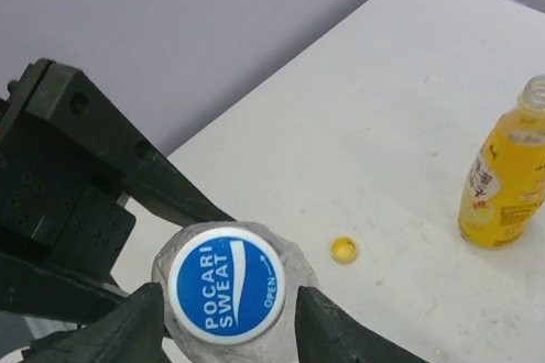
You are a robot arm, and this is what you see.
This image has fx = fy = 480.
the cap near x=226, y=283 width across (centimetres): 3.6
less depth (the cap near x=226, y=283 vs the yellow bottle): cap
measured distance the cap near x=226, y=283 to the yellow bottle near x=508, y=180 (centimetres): 37.9
